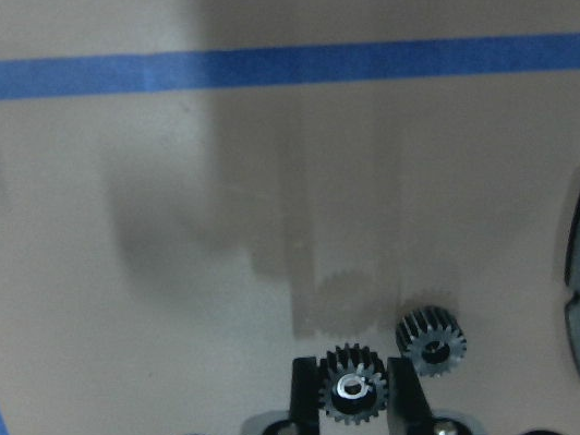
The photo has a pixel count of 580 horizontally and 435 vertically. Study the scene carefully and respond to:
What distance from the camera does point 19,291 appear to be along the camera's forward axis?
17.1 centimetres

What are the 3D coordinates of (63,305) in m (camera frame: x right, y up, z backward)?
(-0.075, -0.029, -0.174)

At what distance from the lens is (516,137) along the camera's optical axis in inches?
6.15

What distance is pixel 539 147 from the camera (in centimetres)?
15.8

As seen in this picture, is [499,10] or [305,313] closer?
[499,10]

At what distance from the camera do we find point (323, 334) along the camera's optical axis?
18.7 centimetres

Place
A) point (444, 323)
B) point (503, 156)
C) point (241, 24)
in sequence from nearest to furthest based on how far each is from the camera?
point (241, 24)
point (503, 156)
point (444, 323)

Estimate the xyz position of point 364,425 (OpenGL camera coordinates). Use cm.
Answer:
(3.2, -8.8, -21.6)

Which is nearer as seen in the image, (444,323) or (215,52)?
(215,52)

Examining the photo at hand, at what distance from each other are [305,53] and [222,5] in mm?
25

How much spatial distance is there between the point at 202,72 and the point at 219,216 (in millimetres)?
45

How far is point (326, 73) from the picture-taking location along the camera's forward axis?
144 mm

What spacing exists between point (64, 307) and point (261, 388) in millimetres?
77

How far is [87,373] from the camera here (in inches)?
7.42

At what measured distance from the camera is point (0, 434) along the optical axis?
20.1 cm

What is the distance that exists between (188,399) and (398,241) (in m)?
0.100

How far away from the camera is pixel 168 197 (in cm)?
15.8

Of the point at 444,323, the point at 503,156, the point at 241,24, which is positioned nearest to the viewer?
the point at 241,24

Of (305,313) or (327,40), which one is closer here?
(327,40)

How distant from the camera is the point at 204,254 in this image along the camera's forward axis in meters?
0.168

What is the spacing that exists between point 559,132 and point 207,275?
0.403ft

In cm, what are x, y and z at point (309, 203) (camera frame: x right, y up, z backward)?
(0.6, 0.5, -16.2)

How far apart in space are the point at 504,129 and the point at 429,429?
0.092 m
